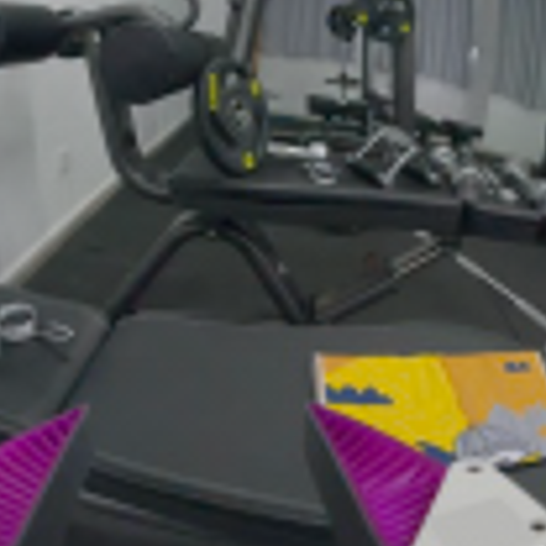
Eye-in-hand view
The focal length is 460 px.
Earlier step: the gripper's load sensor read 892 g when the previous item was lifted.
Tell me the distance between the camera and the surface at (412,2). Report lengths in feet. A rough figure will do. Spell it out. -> six feet
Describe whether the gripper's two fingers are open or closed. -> The gripper's two fingers are open, with a wide gap between them.
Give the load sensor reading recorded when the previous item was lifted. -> 892 g
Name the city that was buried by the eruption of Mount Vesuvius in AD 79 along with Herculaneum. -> Pompeii
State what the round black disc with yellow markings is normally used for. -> Adding weight for strength training
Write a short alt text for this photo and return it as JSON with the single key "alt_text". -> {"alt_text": "Wrist-camera view of a gripper with purple ribbed fingers over a black padded bench in a gym, with a colourful cloth on the bench and exercise equipment behind."}
